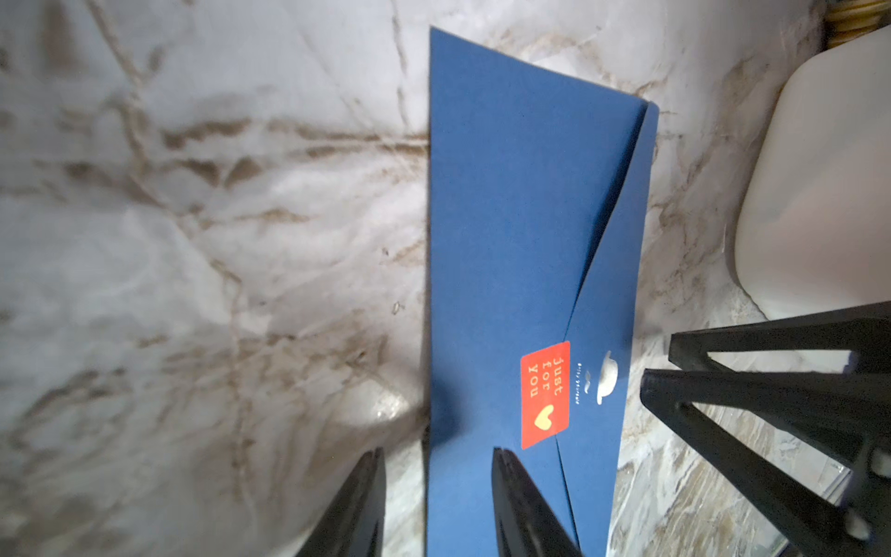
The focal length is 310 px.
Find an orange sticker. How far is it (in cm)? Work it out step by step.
Location: (545, 364)
Endpoints: (545, 348), (546, 438)
Apparent span = √((546 - 545)² + (438 - 348)²) = 90 px
Real span ≈ 3.6 cm
Distance from the camera = focal length × real span / apparent span = 310 × 3.6 / 90 = 12.4 cm
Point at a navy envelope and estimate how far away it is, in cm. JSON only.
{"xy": [543, 142], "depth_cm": 10.9}
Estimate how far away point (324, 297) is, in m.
0.084
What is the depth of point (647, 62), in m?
0.131
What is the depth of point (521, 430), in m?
0.121
